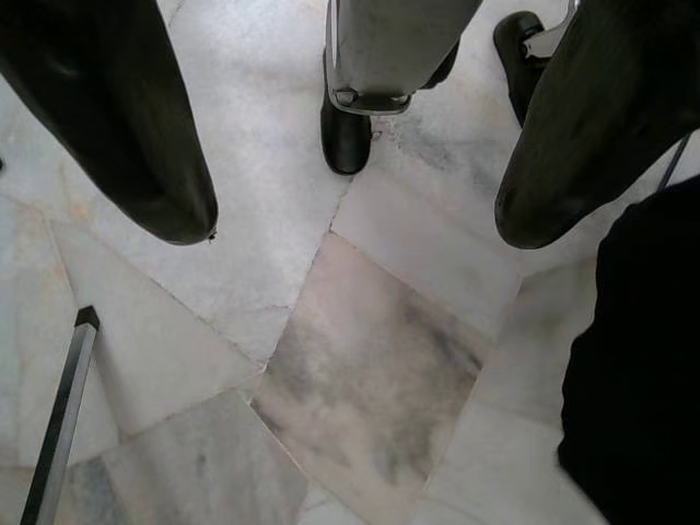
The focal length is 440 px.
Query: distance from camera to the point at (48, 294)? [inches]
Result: About 23.7 inches
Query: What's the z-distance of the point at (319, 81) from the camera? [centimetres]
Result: About 59.7 centimetres
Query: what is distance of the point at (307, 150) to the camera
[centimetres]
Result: About 60.6 centimetres
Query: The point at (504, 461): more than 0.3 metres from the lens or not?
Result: Yes
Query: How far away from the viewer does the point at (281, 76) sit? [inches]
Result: About 23.3 inches
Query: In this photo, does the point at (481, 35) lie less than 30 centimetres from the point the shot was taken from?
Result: No
